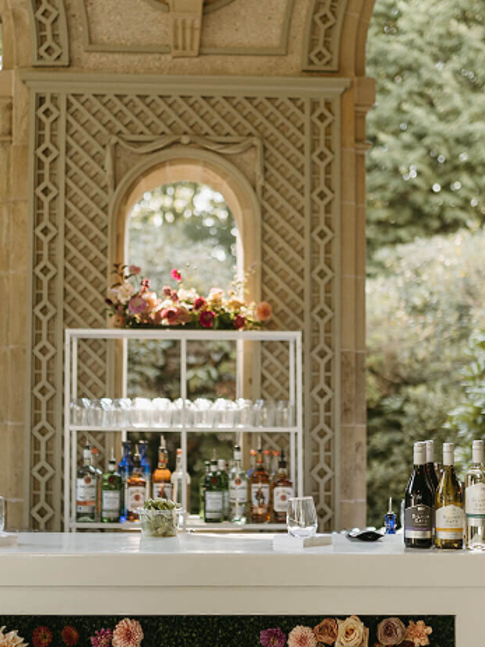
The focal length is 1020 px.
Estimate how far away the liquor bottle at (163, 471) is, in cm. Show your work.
Opposite edges: (162, 434), (162, 498)
Actual size ≈ 29.2 cm
Size in pixels = 498 − 434 = 64 px
Distance from the camera = focal length × actual size ÷ size in pixels = 1020 × 29.2 ÷ 64 = 465.4 cm
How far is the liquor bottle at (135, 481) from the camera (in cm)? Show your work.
Opposite edges: (136, 451), (136, 521)
Actual size ≈ 32.6 cm
Size in pixels = 521 − 451 = 70 px
Distance from the camera = focal length × actual size ÷ size in pixels = 1020 × 32.6 ÷ 70 = 475.0 cm
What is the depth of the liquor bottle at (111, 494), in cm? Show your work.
Opposite edges: (112, 458), (112, 522)
Actual size ≈ 29.9 cm
Size in pixels = 522 − 458 = 64 px
Distance from the camera = focal length × actual size ÷ size in pixels = 1020 × 29.9 ÷ 64 = 476.5 cm
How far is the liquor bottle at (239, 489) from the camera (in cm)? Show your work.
Opposite edges: (238, 445), (238, 523)
Actual size ≈ 36.9 cm
Size in pixels = 523 − 445 = 78 px
Distance from the camera = focal length × actual size ÷ size in pixels = 1020 × 36.9 ÷ 78 = 482.5 cm
